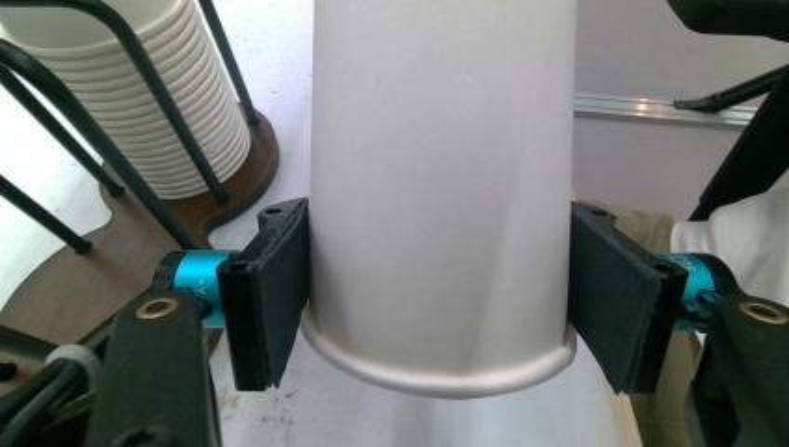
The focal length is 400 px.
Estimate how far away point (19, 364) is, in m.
0.18
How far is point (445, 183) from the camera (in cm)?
7.6
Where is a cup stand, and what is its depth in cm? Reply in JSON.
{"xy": [254, 168], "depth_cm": 24.3}
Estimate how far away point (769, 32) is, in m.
0.26
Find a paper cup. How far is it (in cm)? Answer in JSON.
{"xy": [443, 176], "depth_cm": 7.5}
